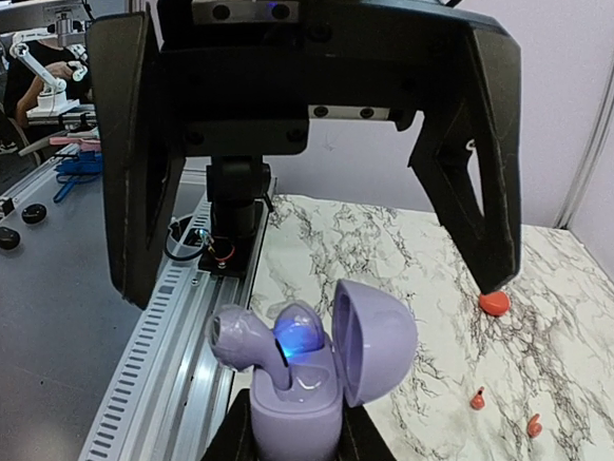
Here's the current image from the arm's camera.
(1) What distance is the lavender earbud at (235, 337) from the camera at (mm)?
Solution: 77
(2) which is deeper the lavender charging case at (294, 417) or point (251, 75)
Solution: point (251, 75)
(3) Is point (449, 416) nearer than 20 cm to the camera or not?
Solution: no
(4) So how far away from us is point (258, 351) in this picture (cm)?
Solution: 7.8
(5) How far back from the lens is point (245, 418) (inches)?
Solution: 3.0
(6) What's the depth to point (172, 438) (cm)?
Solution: 28.6
